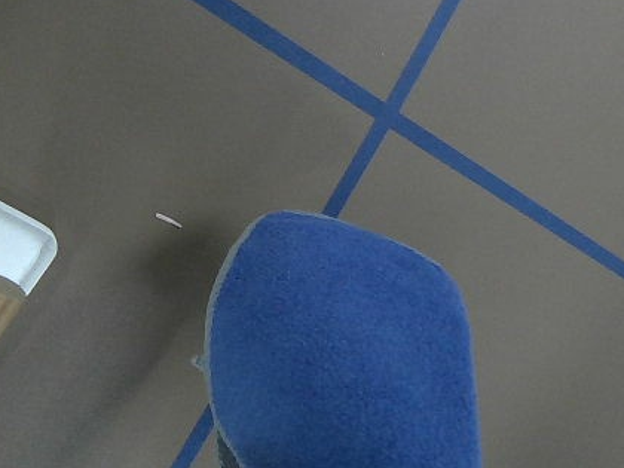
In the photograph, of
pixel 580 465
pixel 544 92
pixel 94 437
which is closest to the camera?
pixel 94 437

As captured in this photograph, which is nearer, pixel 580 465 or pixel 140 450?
pixel 140 450

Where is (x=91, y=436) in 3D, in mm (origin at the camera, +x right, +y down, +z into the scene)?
(-115, 105, 368)

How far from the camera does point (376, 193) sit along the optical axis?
385mm

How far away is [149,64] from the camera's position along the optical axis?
0.319 meters

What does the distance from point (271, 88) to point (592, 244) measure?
0.816 ft

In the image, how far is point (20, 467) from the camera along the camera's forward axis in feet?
1.176

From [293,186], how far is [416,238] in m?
0.086

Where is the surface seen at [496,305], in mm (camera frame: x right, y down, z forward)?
(118, 45, 443)

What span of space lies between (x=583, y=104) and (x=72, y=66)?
296mm

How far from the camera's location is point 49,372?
0.349m

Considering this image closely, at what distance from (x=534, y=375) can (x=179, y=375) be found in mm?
244

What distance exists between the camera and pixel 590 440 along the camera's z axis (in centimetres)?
51.7

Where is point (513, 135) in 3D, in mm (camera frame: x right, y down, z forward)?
(120, -58, 407)

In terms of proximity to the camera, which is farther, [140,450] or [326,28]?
[140,450]

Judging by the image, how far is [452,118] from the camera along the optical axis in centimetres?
38.8

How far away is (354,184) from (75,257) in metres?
0.149

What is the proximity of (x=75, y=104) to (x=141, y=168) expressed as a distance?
0.043 m

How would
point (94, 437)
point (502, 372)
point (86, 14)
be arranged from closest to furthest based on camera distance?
point (86, 14), point (94, 437), point (502, 372)

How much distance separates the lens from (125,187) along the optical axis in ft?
1.092

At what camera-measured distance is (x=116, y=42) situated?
31.0cm

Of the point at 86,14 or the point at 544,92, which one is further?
the point at 544,92

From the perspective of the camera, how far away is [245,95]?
34.0cm
